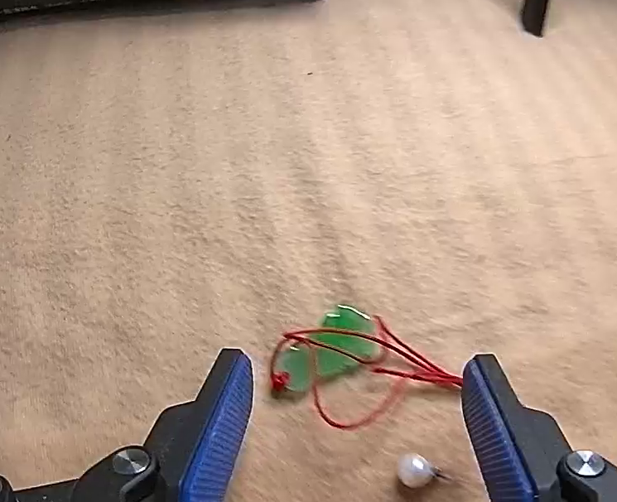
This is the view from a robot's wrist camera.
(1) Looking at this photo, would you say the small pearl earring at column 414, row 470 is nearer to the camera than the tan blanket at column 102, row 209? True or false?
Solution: True
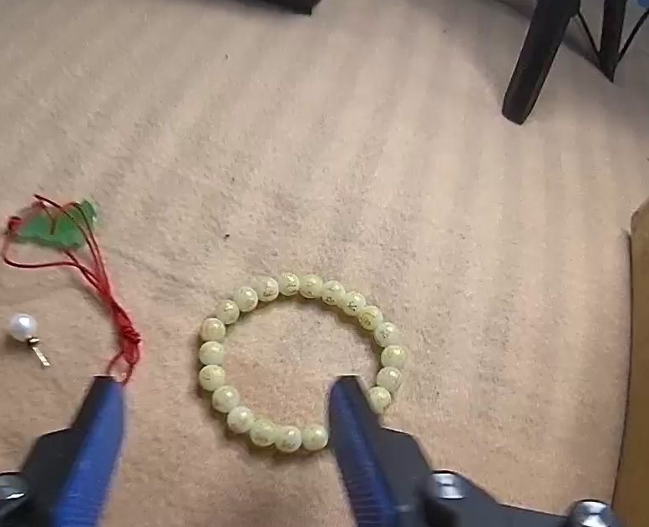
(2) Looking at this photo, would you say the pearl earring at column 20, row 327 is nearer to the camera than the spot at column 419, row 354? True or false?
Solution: True
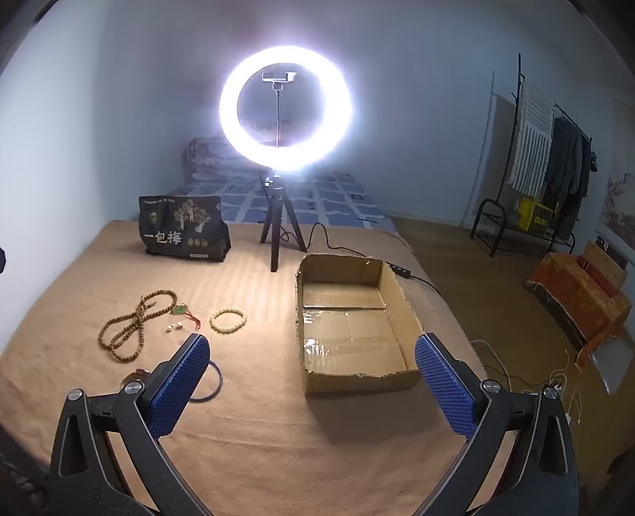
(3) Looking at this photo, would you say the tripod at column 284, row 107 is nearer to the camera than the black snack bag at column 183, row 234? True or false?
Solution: True
